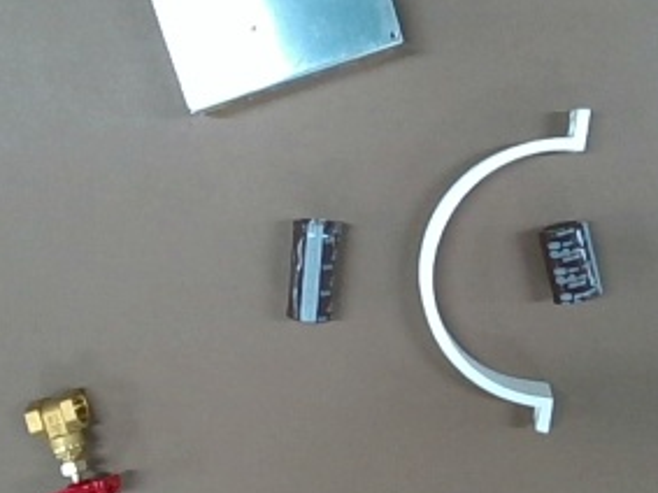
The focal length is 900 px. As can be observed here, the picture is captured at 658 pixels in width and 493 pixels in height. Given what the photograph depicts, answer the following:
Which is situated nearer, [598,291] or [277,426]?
[598,291]

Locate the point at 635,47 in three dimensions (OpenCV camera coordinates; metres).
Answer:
(0.186, -0.120, 0.552)

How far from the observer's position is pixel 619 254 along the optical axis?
567 mm

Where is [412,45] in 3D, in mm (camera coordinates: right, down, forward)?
(51, -122, 558)

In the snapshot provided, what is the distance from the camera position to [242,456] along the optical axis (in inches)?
23.41

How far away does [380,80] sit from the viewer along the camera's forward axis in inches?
22.11

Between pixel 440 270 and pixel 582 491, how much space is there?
0.177 meters

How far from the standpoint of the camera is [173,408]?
0.593 m

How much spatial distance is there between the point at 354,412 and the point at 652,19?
1.004 ft

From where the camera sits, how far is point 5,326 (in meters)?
0.591

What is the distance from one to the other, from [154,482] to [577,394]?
0.941ft

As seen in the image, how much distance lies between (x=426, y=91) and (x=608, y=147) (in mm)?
117

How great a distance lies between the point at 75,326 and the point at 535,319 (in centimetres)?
29.9

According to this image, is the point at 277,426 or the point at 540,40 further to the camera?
the point at 277,426

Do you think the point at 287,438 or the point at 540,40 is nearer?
the point at 540,40

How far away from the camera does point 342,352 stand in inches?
22.96

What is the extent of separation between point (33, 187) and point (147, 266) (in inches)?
3.45

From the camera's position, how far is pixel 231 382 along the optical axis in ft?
1.932

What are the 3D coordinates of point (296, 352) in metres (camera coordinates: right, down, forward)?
(-0.021, 0.070, 0.585)

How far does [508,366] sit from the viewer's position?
0.579 m

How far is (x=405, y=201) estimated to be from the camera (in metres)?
0.570
